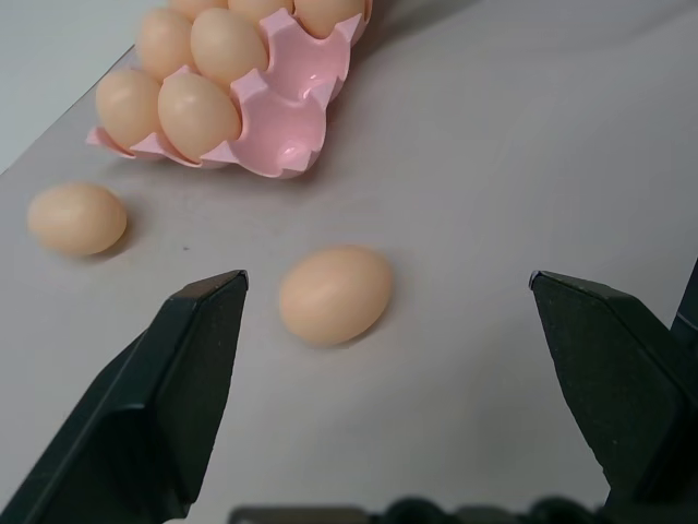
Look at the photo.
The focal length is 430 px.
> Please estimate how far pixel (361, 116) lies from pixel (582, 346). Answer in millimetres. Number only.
191
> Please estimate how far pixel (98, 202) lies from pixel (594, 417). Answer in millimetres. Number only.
229
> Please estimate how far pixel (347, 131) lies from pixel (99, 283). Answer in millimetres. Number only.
156
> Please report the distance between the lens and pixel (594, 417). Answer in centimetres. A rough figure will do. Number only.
8
